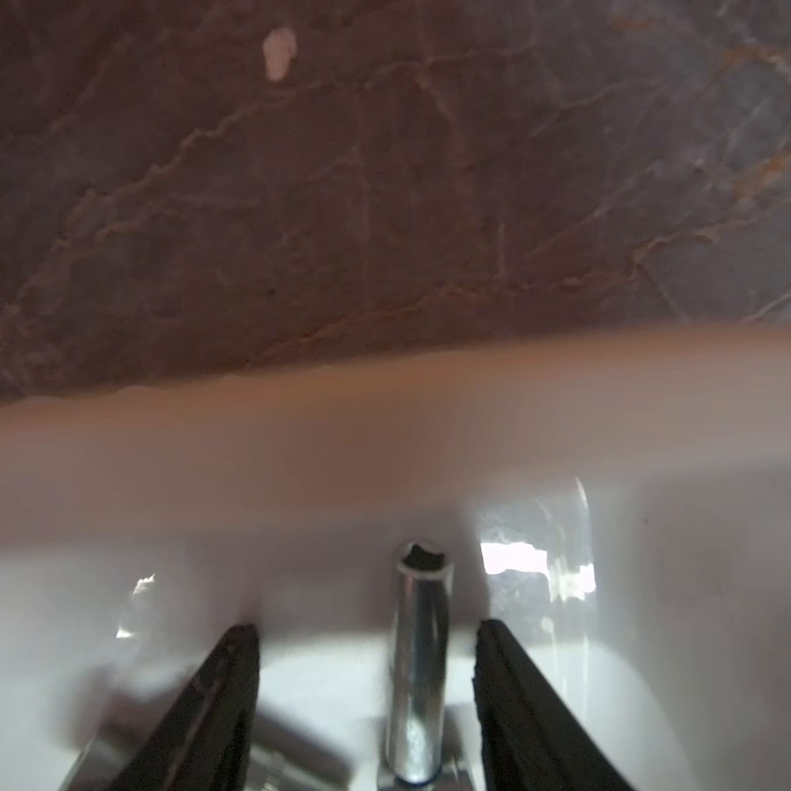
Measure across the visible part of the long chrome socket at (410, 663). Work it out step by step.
True size ≈ 1.2 cm
Edges: (390, 662), (446, 665)
Size in pixels = √((446 − 390)² + (665 − 662)²) = 56 px
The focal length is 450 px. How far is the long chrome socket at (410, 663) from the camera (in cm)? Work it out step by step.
Depth = focal length × true size ÷ size in pixels = 450 × 1.2 ÷ 56 = 9.6 cm
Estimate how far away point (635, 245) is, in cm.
8.2
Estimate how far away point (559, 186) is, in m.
0.079
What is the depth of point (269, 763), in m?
0.103
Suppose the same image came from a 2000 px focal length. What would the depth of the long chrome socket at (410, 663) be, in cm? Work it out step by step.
Depth = focal length × true size ÷ size in pixels = 2000 × 1.2 ÷ 56 = 42.9 cm
